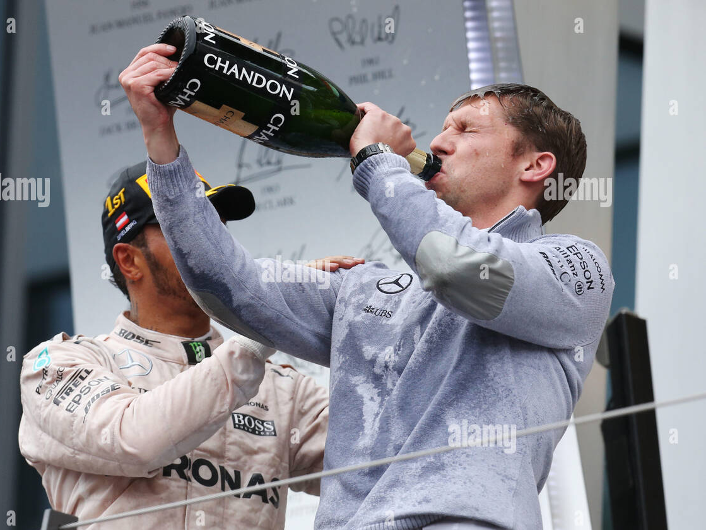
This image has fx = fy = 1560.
<question>The racing driver located at x=167, y=404 closer than 1.4 m to the lens?
(A) No
(B) Yes</question>
<answer>(A) No</answer>
<question>I want to know how far the champagne bottle located at x=262, y=93 is from the camera.
(A) 2.5 m
(B) 5.3 m</question>
<answer>(A) 2.5 m</answer>
<question>Camera distance of the gray sweatshirt located at x=416, y=349?
(A) 2.4 m
(B) 3.7 m</question>
<answer>(A) 2.4 m</answer>
<question>What's the distance between the champagne bottle located at x=262, y=93 and the gray sweatshirt located at x=416, y=349?
(A) 0.9 m
(B) 0.5 m</question>
<answer>(B) 0.5 m</answer>
<question>Determine the additional camera distance of the black and yellow cap located at x=140, y=207 over the spot at pixel x=195, y=101.
(A) 1.0 m
(B) 0.5 m</question>
<answer>(B) 0.5 m</answer>
<question>Estimate how far the racing driver located at x=167, y=404 lies from the black and yellow cap located at x=140, y=207 in the physical scene.
(A) 2.0 m
(B) 0.6 m
(C) 1.3 m
(D) 0.8 m</question>
<answer>(B) 0.6 m</answer>
